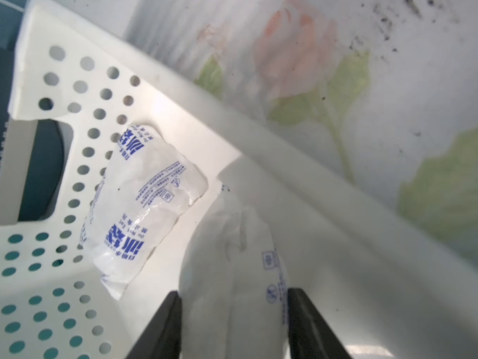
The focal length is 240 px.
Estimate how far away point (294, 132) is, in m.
0.125
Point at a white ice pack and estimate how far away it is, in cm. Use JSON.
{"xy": [152, 183], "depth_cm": 15.4}
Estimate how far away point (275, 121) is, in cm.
13.1
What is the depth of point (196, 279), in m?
0.085
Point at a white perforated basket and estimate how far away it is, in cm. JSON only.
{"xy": [407, 305], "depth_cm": 9.6}
